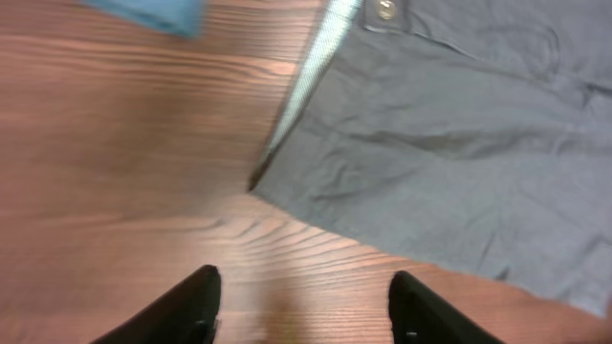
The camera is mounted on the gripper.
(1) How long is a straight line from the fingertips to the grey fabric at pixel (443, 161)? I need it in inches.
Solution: About 11.2 in.
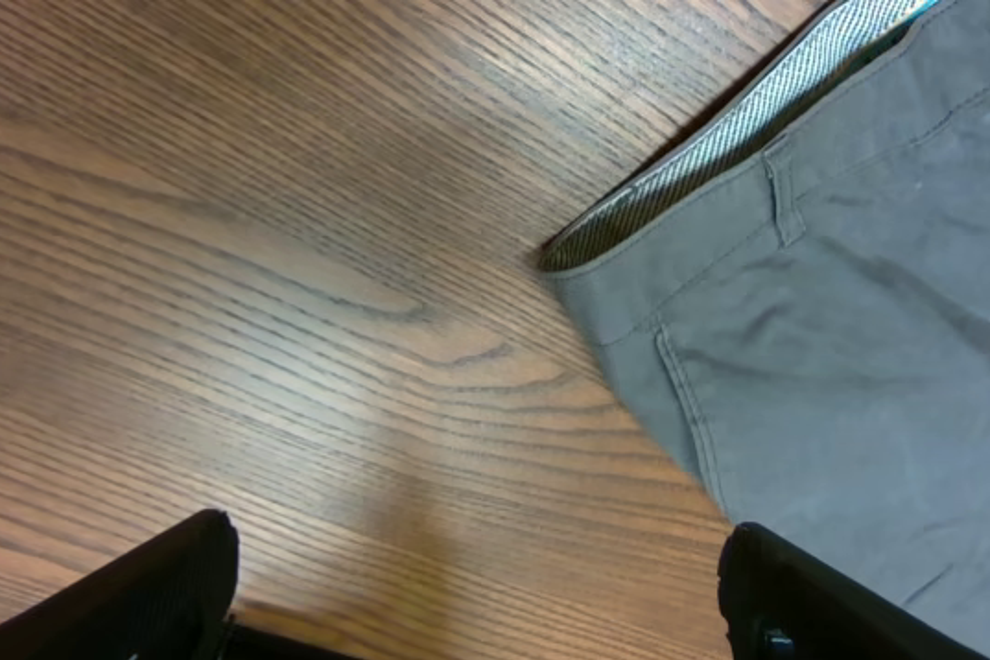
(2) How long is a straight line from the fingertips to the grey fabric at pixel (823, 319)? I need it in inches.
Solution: About 8.8 in.
